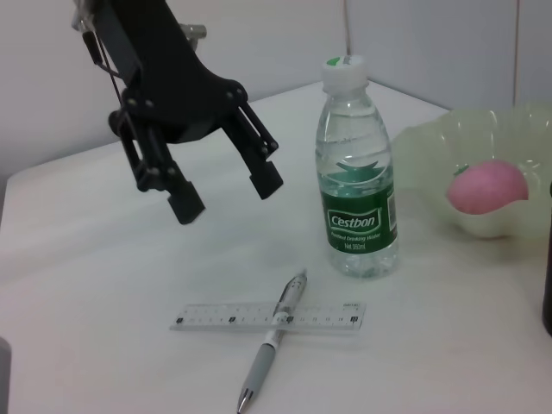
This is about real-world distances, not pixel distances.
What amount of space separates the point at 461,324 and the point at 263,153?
189 mm

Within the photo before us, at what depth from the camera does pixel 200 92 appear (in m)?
0.34

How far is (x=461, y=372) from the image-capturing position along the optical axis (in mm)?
343

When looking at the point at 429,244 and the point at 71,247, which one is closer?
the point at 429,244

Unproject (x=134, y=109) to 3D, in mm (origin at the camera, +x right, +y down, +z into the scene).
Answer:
(-90, -61, 322)

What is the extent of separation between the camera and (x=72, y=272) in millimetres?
533

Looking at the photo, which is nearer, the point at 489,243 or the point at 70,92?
the point at 489,243

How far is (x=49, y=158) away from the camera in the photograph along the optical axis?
2.774ft

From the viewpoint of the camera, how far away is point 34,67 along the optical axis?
797 mm

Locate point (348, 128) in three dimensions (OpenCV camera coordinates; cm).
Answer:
(4.8, -5.9, 38.4)

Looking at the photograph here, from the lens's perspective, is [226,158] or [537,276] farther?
[226,158]

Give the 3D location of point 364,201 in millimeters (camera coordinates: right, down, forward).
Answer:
(63, -5, 400)

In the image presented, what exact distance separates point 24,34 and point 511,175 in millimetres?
698

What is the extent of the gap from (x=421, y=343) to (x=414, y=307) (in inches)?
1.50

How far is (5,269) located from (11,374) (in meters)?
0.18

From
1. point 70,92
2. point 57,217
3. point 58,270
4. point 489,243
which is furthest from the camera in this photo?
point 70,92

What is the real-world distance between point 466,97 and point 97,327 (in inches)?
20.75

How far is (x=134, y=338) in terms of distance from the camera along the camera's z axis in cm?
42.8

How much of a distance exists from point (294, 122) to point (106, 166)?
28.8 centimetres

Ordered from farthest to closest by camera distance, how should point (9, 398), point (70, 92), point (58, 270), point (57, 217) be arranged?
point (70, 92), point (57, 217), point (58, 270), point (9, 398)

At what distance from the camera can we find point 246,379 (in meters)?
0.36

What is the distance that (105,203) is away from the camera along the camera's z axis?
66.5cm

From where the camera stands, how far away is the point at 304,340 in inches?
15.48
